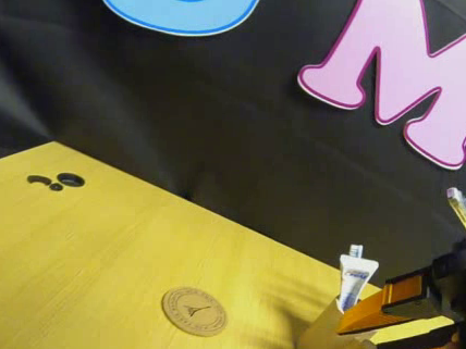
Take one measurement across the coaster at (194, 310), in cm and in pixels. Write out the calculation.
True span: about 9.3 cm
Edge pixels: (162, 296), (225, 327)
Apparent span = sqrt((225 - 162)^2 + (327 - 296)^2) = 70 px
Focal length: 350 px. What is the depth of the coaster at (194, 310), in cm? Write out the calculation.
Distance from the camera = focal length * true span / apparent span = 350 * 9.3 / 70 = 46.5 cm
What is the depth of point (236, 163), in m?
0.65
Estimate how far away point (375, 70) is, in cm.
47.7
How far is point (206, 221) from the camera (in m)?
0.69
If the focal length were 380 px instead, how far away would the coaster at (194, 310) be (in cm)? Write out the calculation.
Distance from the camera = focal length * true span / apparent span = 380 * 9.3 / 70 = 50.5 cm
